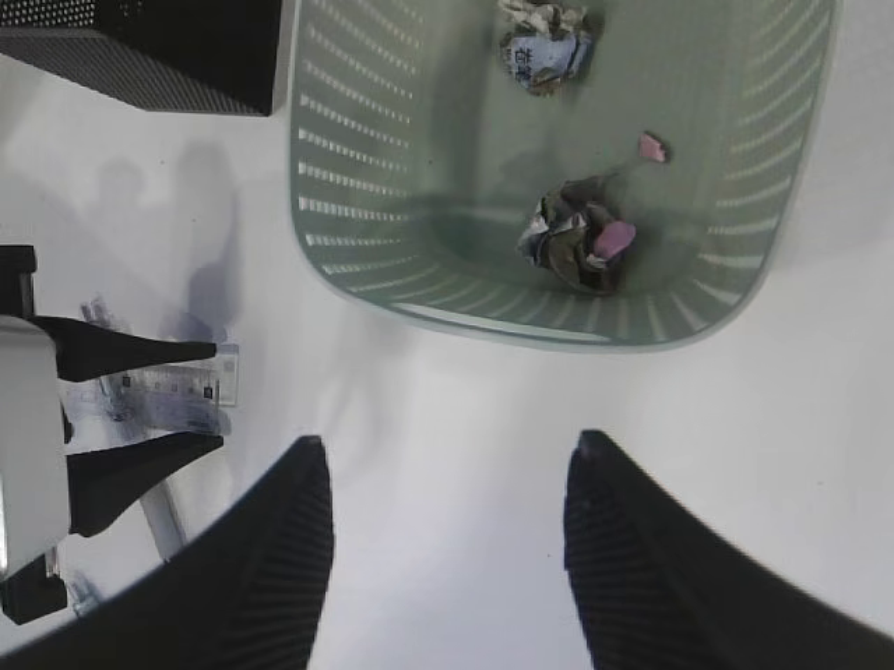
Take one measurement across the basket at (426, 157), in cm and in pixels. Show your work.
Physical span ≈ 15.1 cm
Edge pixels: (291, 175), (798, 175)
Apparent span = 798 - 291 = 507 px
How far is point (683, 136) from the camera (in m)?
0.274
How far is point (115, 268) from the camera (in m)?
0.352
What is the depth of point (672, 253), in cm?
27.5
